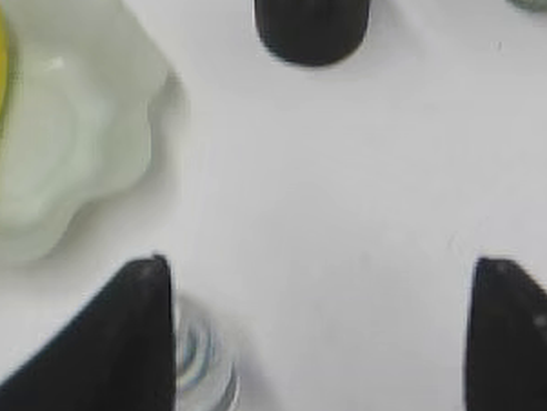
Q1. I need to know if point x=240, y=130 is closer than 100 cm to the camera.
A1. Yes

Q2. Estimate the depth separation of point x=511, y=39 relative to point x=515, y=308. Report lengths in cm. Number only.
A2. 49.6

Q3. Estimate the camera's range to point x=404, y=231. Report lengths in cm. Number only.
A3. 55.3

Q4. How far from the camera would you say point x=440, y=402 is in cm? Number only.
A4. 51.9

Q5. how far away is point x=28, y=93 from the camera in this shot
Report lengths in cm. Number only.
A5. 58.7

